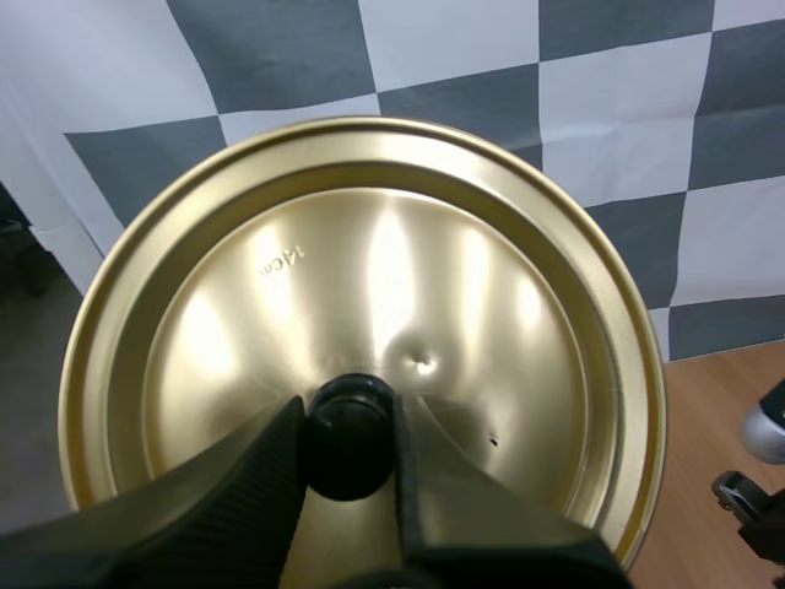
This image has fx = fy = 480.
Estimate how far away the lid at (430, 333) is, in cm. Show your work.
Physical size ≈ 17.3 cm
Edge pixels: (86, 297), (657, 357)
Apparent size = sqrt((657 - 86)^2 + (357 - 297)^2) = 574 px
Depth = focal length * physical size / apparent size = 480 * 17.3 / 574 = 14.5 cm
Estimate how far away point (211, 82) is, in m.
0.429
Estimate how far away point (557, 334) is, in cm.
15.3
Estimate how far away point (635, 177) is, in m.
0.506
